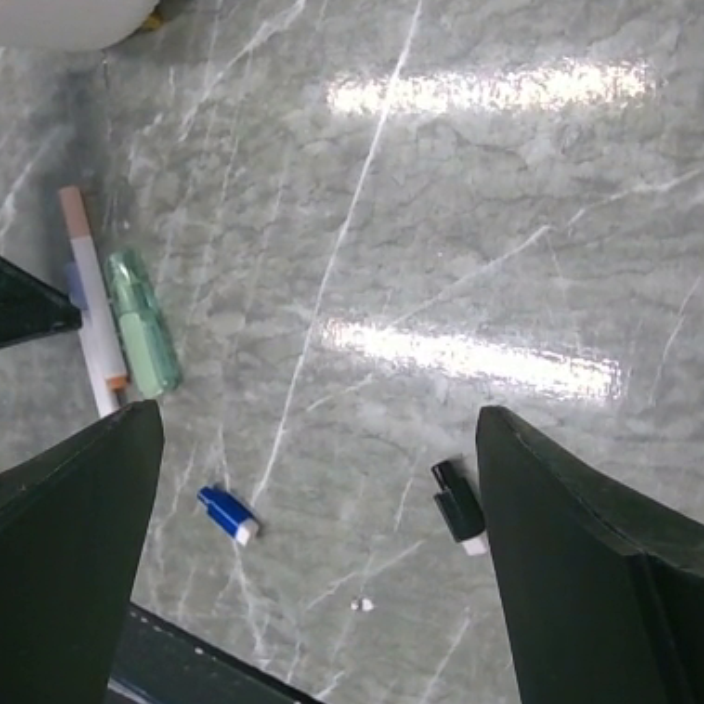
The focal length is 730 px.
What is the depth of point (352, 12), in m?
0.306
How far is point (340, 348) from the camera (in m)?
0.343
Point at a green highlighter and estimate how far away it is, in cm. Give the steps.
Position in the image: (147, 346)
Endpoints: (122, 251), (160, 393)
Span in the image = √((160 - 122)² + (393 - 251)²) = 147 px
Actual span ≈ 8.3 cm
Depth = focal length × actual span / span in the image = 730 × 8.3 / 147 = 41.2 cm
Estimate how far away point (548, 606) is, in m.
0.096
